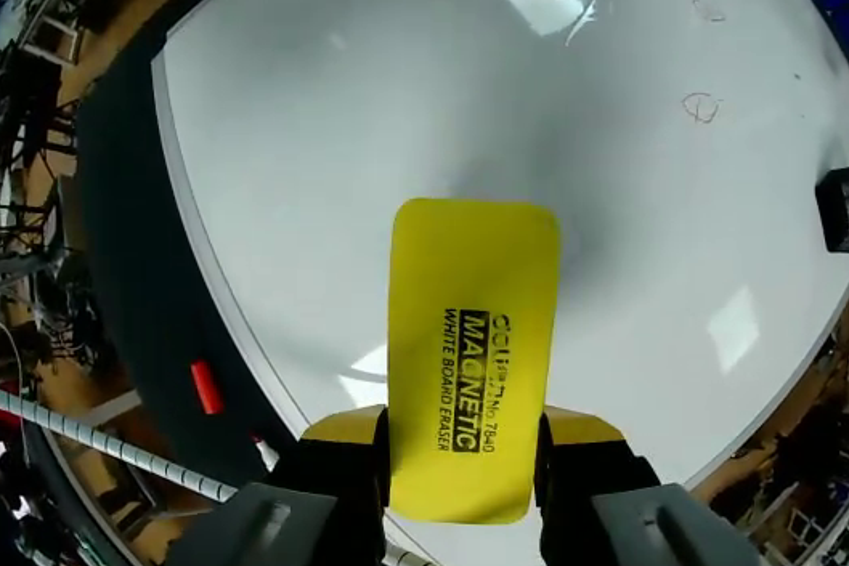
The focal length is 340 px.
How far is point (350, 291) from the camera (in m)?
0.178
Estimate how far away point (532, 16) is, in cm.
17.5
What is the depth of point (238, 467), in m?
0.185
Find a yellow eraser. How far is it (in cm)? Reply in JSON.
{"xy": [474, 263], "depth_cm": 8.9}
